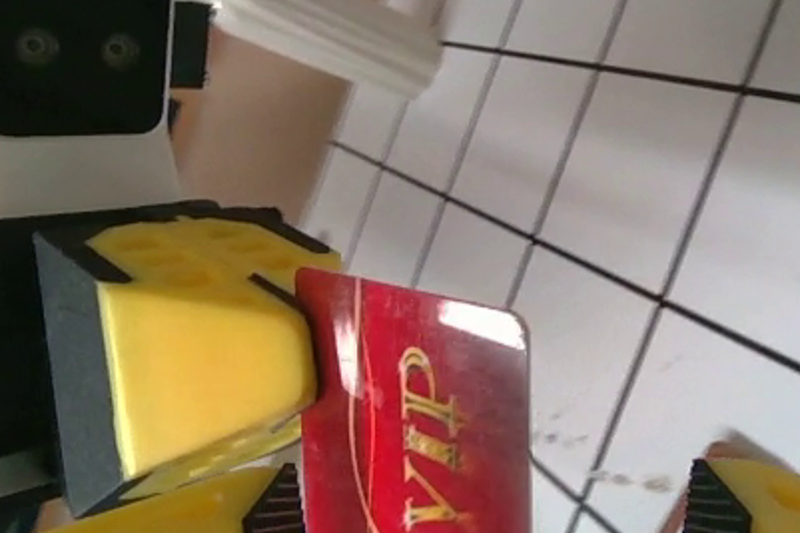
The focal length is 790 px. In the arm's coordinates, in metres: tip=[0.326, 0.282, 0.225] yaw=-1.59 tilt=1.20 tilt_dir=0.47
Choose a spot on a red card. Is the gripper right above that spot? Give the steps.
Red card: pixel (417, 506)
Where the gripper would land: (549, 511)
Error right in the image ~ -0.028 m
Error up in the image ~ 0.004 m
Image right, in the arm's axes = (cos(yaw), sin(yaw)) = (cos(-1.59), sin(-1.59)) = (-0.019, -1.000)
Image up, in the arm's axes = (-sin(yaw), cos(yaw)) = (1.000, -0.019)
Move = error right * image right + error up * image up = -0.028 * (-0.019, -1.000) + 0.004 * (1.000, -0.019) = (0.005, 0.028) m
Target = tip + move = (0.326, 0.282) + (0.005, 0.028) = (0.331, 0.310) m
Distance to move = sqrt(0.005**2 + 0.028**2) = 0.028 m
Lined up (within 0.02 m)? 0.028 >= 0.02, so no
